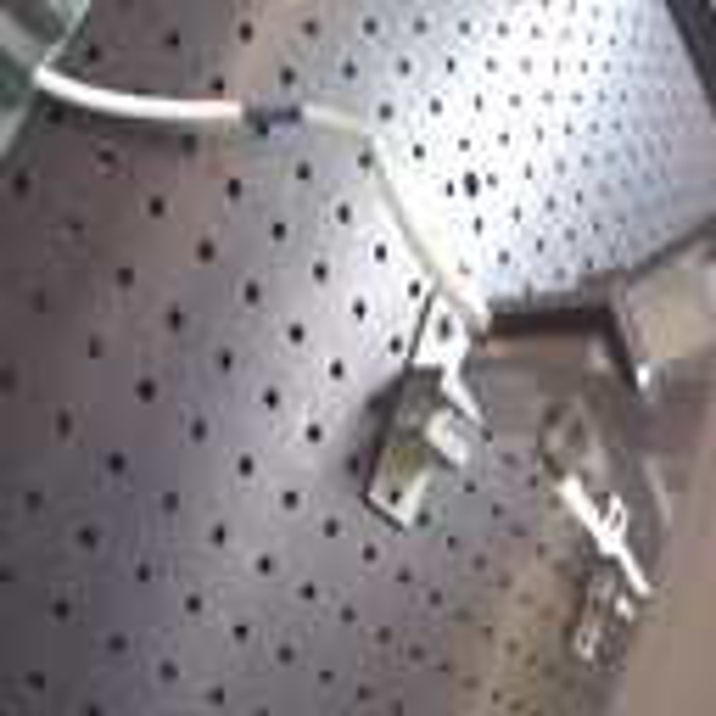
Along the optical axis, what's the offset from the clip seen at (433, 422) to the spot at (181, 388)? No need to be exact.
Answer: -0.04 m
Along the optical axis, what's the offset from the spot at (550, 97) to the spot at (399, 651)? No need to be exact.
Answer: -0.07 m
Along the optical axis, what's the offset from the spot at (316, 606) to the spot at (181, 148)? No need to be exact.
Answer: -0.04 m
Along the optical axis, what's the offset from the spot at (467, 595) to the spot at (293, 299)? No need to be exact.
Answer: -0.06 m
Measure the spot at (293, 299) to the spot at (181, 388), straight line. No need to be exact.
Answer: 0.06 m
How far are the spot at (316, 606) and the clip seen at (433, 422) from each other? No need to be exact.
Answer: 0.08 m
